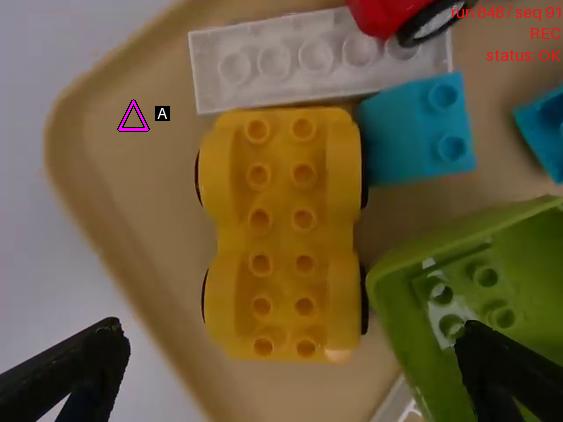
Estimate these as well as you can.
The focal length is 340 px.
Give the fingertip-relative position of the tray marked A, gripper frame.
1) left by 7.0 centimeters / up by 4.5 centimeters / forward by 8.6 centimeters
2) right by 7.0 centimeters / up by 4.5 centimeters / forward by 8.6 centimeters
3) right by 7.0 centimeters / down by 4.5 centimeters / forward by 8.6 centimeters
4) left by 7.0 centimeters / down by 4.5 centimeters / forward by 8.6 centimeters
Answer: 1
